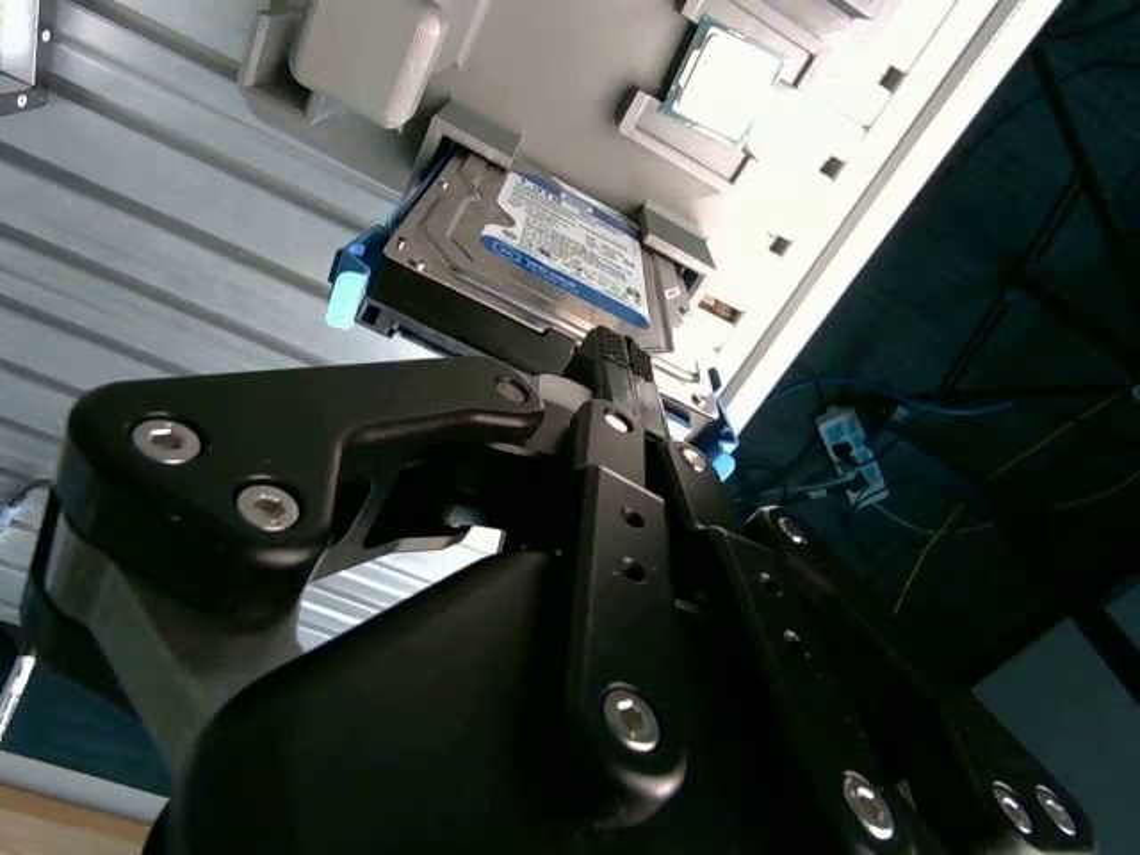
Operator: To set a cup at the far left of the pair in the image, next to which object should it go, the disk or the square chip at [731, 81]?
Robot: the disk
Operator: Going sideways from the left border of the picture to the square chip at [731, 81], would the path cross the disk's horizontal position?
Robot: yes
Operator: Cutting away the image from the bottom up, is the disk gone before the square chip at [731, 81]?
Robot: yes
